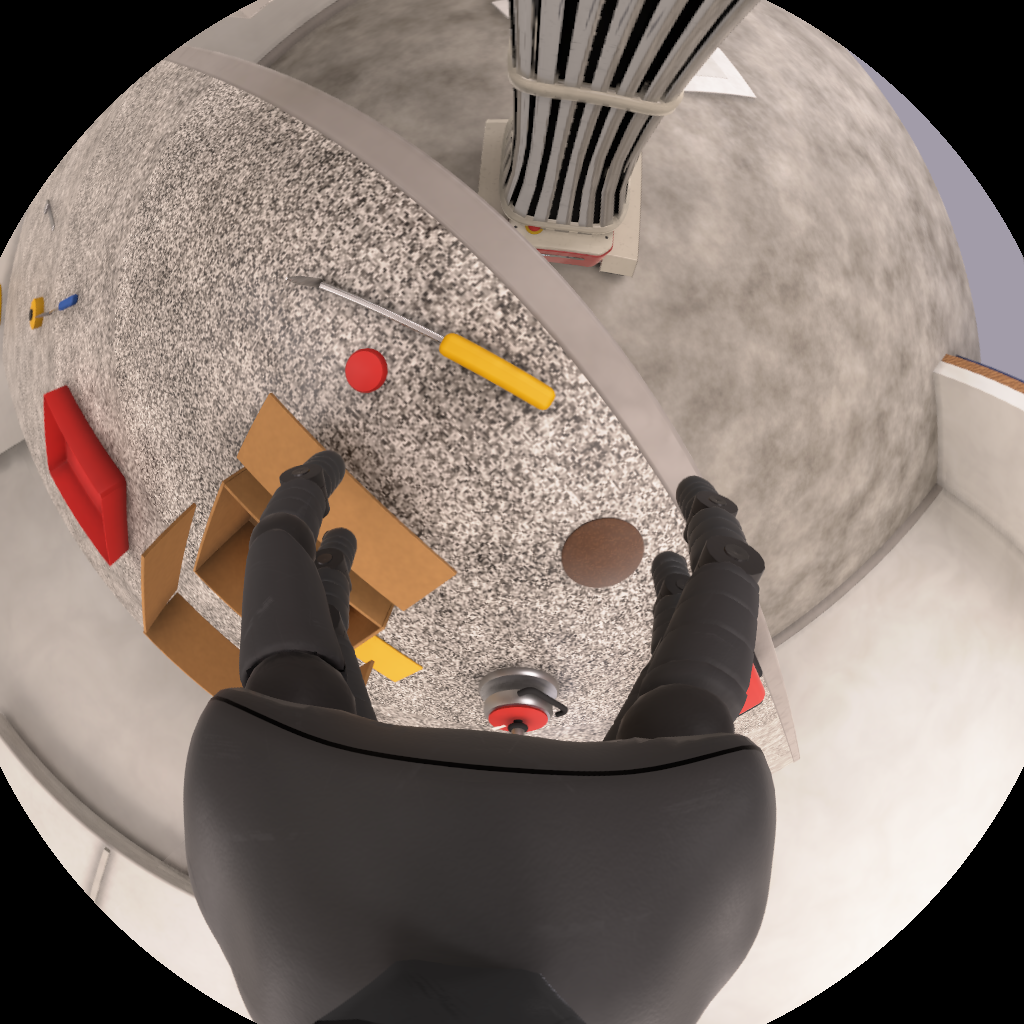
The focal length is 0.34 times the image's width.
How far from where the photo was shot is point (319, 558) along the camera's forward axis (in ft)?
0.391

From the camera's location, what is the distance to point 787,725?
579mm

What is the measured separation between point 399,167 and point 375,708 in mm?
692

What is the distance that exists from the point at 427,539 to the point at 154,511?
17.84 inches

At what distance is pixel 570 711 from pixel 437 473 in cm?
40.9

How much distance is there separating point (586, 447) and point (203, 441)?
0.397m

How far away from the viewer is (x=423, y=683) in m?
0.432

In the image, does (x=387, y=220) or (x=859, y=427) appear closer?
(x=387, y=220)

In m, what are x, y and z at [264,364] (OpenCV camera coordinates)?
(-0.219, -0.131, 0.231)

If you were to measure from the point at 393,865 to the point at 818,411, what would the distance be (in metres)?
1.780

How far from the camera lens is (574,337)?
0.730 feet

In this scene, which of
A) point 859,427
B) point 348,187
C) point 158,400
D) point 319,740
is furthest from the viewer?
point 859,427

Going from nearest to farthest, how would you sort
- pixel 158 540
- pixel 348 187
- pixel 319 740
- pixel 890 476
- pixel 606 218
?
1. pixel 319 740
2. pixel 158 540
3. pixel 348 187
4. pixel 606 218
5. pixel 890 476

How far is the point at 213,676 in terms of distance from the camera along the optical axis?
0.624ft

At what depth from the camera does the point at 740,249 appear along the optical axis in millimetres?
793

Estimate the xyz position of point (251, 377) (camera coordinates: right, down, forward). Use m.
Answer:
(-0.239, -0.123, 0.236)

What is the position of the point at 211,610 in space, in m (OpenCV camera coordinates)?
(-0.501, 0.164, 0.403)

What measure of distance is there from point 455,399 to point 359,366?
80mm

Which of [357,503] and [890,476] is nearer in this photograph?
[357,503]

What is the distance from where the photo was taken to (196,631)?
7.80 inches

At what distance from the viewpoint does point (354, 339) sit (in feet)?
0.740

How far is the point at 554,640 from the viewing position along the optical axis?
375 mm
